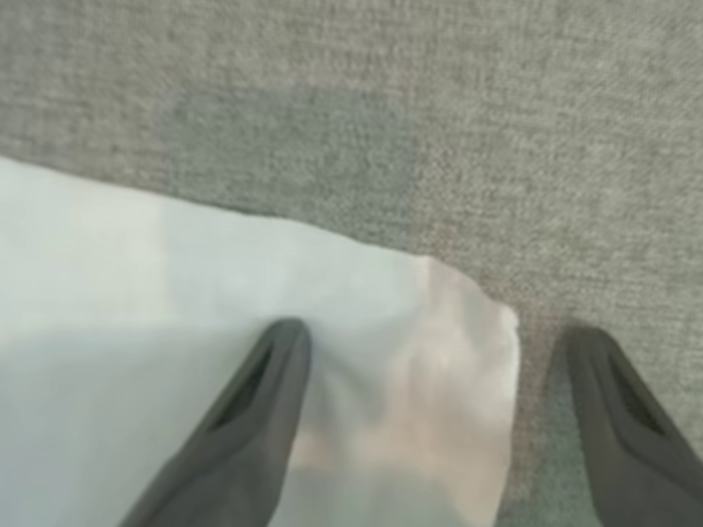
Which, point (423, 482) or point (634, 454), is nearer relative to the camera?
point (634, 454)

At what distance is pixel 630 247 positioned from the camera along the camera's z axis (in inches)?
3.80

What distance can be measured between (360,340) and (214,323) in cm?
2.1

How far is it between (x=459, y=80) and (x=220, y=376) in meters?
0.054

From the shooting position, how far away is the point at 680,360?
0.099 m

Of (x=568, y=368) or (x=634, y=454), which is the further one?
(x=568, y=368)

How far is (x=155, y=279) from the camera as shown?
0.093m

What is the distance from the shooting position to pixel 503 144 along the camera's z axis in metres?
0.094

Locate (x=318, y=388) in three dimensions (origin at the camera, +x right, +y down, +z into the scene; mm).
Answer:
(-5, 18, 97)

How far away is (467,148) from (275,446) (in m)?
0.049

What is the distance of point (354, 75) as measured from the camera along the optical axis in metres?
0.093

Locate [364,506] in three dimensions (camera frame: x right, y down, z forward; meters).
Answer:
(0.002, 0.036, 0.098)

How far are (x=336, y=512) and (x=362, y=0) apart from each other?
7.4cm

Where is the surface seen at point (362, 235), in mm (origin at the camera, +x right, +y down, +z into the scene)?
(2, -4, 94)

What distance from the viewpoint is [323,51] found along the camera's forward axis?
0.092m

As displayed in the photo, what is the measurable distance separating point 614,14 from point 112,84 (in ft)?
0.235

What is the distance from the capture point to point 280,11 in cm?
9.2

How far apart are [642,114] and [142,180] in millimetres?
73

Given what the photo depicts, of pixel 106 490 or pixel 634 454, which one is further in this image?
pixel 106 490

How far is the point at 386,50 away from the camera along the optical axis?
0.093m

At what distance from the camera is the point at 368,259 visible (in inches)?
3.72
